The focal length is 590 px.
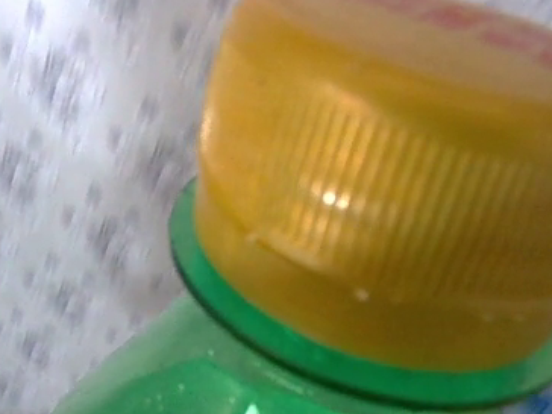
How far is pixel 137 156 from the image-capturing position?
404mm

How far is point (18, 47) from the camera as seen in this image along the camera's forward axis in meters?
0.371

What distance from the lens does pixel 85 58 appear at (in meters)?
0.368

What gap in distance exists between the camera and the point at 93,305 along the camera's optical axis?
0.495 meters

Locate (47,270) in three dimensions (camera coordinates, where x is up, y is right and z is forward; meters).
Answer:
(-0.053, -0.190, 0.480)

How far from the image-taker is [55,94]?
386 mm

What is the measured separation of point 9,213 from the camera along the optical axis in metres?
0.450

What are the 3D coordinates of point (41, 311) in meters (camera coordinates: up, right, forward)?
(-0.093, -0.208, 0.510)

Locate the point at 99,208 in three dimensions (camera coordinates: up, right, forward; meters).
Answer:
(-0.001, -0.131, 0.434)

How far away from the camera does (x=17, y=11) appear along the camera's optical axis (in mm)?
358

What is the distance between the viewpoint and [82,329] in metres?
0.515

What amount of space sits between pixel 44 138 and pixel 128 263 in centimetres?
11.5

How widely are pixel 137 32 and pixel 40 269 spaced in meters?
0.229

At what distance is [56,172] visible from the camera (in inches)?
16.56
